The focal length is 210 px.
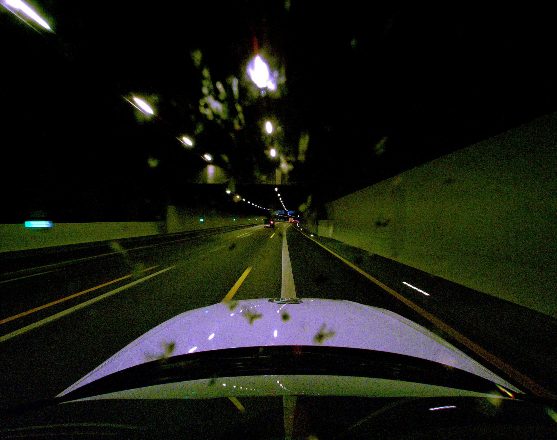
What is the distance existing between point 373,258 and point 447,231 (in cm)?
275

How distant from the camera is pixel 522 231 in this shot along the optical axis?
11.8 feet

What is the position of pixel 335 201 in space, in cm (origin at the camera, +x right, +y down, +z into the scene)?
(406, -131, 1578)

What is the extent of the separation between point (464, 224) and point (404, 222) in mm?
2413

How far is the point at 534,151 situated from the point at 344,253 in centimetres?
631

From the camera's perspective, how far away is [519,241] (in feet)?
12.0

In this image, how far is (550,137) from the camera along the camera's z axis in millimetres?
3101

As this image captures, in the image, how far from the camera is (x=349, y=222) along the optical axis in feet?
43.7

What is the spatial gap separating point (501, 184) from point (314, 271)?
4.45 meters

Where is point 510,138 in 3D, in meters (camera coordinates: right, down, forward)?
(3.92, -1.36, 3.58)

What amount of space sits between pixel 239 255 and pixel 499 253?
26.0 feet

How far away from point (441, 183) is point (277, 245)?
8709mm

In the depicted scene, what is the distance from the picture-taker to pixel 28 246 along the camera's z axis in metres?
10.2

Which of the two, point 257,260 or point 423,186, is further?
point 257,260

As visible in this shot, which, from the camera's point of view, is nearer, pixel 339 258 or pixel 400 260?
pixel 400 260

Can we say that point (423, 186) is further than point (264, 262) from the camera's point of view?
No

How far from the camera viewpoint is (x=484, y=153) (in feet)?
13.4

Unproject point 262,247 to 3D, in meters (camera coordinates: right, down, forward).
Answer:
(-1.11, 1.57, 11.57)

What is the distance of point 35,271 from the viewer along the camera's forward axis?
609 cm

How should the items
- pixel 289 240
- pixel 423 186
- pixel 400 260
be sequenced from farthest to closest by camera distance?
1. pixel 289 240
2. pixel 400 260
3. pixel 423 186

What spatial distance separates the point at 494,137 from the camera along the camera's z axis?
12.6ft

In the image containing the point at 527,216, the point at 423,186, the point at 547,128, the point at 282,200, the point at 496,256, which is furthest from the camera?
the point at 282,200

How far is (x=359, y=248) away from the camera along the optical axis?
34.2 ft
